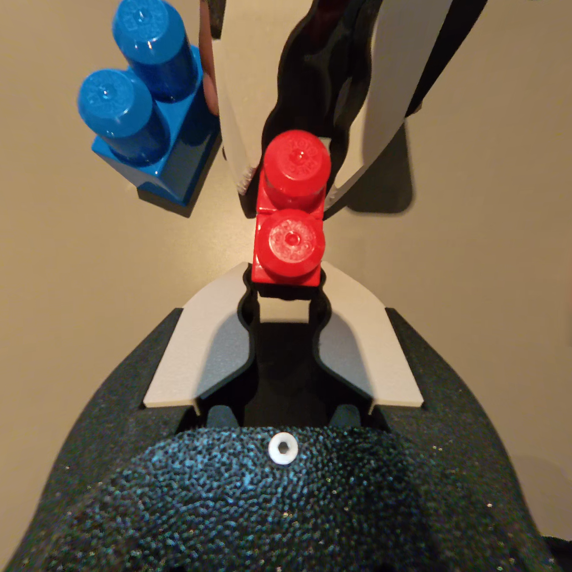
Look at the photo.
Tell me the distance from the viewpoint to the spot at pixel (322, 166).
9.4 centimetres
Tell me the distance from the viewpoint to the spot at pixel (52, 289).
13.6 centimetres
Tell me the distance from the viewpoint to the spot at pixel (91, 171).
14.0 centimetres
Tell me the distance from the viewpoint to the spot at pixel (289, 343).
14.6 centimetres
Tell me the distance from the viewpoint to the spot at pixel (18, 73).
13.9 centimetres
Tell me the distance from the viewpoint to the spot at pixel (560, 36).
16.8 centimetres
